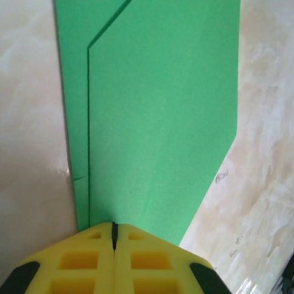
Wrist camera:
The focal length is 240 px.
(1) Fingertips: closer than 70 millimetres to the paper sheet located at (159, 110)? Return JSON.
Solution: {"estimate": true}
